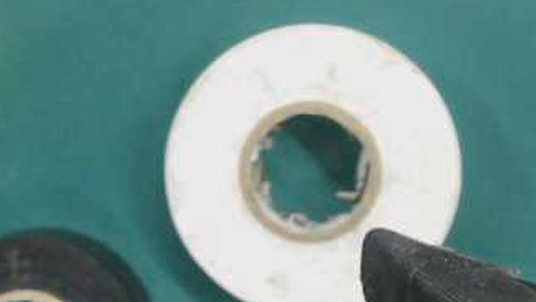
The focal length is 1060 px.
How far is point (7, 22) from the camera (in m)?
0.30
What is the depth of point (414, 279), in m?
0.14
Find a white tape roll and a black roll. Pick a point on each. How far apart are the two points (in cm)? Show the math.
White tape roll: pixel (291, 266), depth ≈ 27.4 cm
Black roll: pixel (67, 266), depth ≈ 28.7 cm
Offset across the image ≈ 5.9 cm
Depth offset = 28.7 - 27.4 = 1.3 cm
Distance = √(offset across the image² + depth offset²) = √(5.9² + 1.3²) = 6.0 cm
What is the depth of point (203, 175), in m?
0.28
